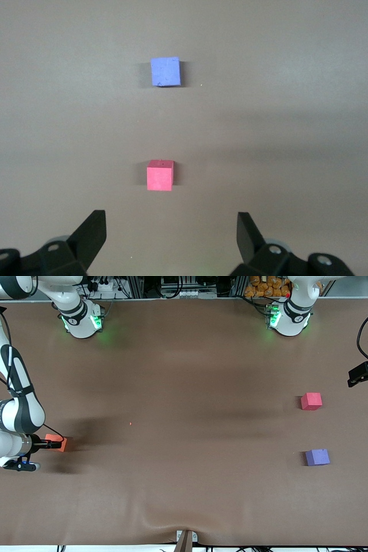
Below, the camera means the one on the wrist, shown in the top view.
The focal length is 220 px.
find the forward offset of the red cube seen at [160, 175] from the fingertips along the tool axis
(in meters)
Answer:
That'd be 0.370 m.
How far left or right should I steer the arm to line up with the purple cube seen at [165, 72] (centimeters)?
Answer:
About 3.5 cm to the left.
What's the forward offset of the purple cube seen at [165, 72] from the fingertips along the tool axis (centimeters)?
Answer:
Close to 34.1 cm.
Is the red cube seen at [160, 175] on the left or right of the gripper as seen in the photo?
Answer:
Looks like left.
